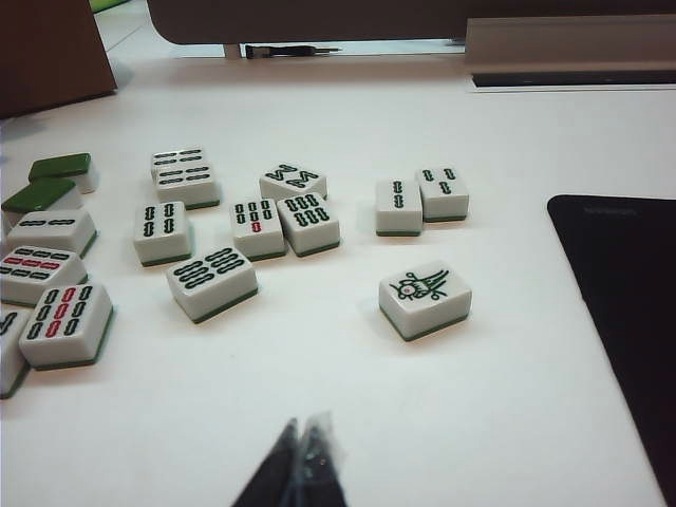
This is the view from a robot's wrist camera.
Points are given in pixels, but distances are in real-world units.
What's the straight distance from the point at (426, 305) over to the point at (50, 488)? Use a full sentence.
The estimated distance from the point at (50, 488) to the point at (426, 305) is 194 mm.

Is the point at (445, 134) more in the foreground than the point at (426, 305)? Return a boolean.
False

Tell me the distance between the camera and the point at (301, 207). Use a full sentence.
The distance between the lens and the point at (301, 207) is 341 mm.

